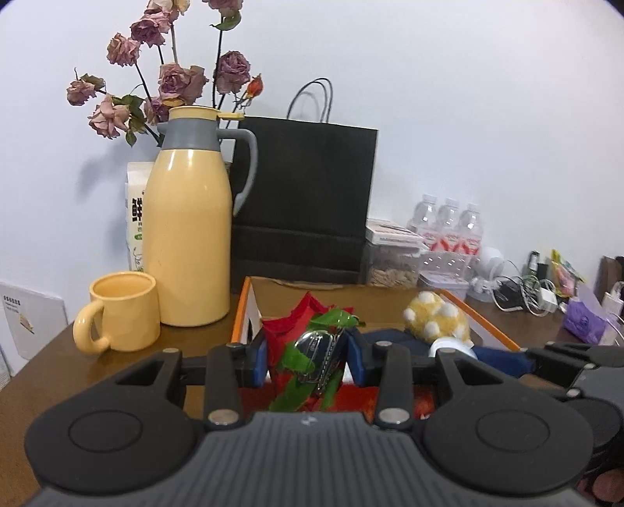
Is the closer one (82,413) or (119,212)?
(82,413)

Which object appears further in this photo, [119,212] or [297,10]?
[119,212]

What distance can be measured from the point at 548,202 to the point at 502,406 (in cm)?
91.9

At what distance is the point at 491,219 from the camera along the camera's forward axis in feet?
2.143

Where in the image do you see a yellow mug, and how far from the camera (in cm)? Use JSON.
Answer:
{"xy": [121, 316], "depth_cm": 29.2}

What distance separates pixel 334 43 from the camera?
20.30 inches

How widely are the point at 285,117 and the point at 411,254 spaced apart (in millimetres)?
379

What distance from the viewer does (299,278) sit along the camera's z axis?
1.772 ft

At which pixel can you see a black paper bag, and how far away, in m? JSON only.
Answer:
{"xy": [304, 195], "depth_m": 0.507}

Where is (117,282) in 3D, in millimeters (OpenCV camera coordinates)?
(-273, 31, 349)

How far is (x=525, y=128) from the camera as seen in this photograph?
0.582 metres

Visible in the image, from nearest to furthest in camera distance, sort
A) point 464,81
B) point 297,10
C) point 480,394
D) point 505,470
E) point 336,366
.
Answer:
point 505,470 → point 480,394 → point 336,366 → point 297,10 → point 464,81

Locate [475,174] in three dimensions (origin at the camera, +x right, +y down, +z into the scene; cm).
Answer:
(41.4, -21.5, 61.7)

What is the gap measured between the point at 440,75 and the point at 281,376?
0.728m

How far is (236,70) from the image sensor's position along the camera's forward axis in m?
0.366

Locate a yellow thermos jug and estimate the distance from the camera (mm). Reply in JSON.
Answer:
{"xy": [187, 242], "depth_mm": 365}

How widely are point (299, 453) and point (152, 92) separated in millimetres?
714

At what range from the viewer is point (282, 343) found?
125mm

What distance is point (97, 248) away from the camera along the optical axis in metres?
0.609

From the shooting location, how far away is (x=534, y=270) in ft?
2.138

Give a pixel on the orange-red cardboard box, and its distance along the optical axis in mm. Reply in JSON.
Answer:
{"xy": [241, 312], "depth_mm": 310}
